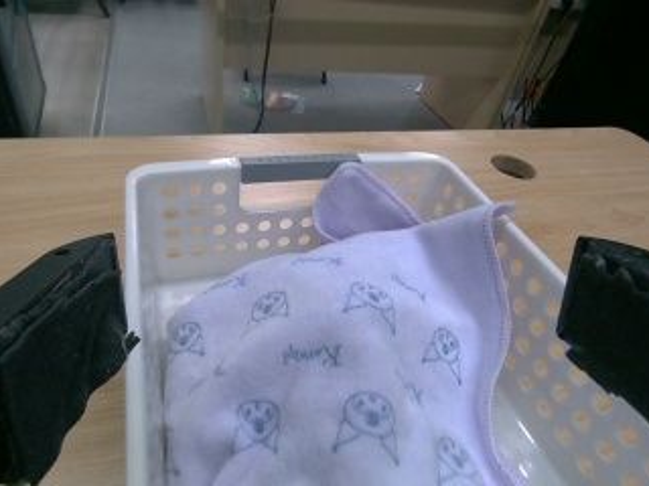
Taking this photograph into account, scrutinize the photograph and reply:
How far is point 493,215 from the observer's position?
25.5 cm

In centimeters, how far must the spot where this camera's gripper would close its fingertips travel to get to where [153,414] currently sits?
10.6

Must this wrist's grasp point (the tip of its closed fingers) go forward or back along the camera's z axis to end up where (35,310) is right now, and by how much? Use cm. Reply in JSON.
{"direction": "back", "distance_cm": 5.4}

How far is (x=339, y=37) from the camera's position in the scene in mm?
1513

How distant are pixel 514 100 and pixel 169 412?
2038 mm

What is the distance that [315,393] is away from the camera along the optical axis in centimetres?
18.1

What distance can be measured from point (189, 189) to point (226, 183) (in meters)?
0.022

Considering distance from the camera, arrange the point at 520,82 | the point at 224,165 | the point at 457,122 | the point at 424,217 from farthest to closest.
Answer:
the point at 457,122 → the point at 520,82 → the point at 424,217 → the point at 224,165

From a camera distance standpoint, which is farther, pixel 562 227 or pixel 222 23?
pixel 222 23

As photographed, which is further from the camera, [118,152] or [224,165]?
[118,152]

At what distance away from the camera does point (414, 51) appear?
5.392 feet

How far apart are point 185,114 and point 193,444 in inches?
72.94

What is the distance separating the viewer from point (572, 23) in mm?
1752

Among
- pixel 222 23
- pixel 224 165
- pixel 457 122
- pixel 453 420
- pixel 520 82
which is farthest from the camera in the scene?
pixel 457 122

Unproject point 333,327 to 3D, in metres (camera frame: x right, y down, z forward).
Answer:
(0.004, 0.037, 0.194)

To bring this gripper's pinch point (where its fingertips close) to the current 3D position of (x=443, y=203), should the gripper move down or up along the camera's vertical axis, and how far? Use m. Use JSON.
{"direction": "up", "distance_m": 0.034}

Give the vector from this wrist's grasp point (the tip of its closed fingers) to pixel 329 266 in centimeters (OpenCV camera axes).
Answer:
(0.0, 0.6, 11.5)

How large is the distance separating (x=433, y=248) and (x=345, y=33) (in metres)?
1.436

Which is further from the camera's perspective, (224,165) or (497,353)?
(224,165)

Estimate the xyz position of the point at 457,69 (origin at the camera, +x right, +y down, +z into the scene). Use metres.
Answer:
(0.518, -0.681, 1.754)

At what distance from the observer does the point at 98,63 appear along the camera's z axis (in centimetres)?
210.6

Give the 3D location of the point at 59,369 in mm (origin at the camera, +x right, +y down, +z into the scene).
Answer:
(-40, 19, 64)

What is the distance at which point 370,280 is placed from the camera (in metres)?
0.222

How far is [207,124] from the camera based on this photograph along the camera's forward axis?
5.749ft

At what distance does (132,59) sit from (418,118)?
1496 mm

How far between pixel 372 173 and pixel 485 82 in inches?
73.95

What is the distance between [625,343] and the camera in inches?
3.04
